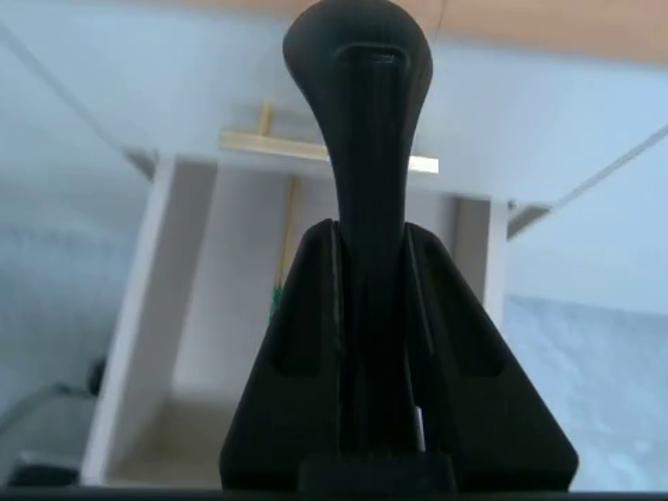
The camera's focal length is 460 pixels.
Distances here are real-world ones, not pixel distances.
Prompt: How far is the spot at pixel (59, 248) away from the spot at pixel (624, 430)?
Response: 119.4 cm

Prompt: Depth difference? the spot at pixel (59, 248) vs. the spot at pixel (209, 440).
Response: 41.2 cm

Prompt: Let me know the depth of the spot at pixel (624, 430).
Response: 87.2 cm

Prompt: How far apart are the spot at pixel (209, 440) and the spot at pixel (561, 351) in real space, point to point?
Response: 69.4 cm

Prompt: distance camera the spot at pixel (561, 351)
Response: 89.1 cm

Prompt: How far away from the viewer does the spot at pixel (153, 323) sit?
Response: 46.2 cm

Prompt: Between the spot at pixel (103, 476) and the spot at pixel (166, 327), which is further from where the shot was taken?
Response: the spot at pixel (166, 327)

